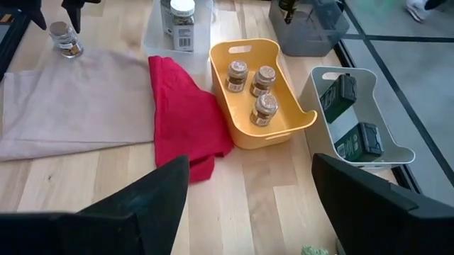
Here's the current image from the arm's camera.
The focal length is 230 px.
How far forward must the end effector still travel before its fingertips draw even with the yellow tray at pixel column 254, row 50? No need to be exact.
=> 38 centimeters along the approach axis.
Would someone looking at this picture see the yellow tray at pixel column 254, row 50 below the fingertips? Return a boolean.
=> False.
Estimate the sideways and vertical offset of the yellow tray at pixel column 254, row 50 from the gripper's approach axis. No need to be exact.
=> Go 4 centimeters right and 4 centimeters up.
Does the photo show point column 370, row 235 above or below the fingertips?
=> In the photo, point column 370, row 235 is below the fingertips.
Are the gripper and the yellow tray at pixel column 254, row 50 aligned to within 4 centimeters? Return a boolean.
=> false
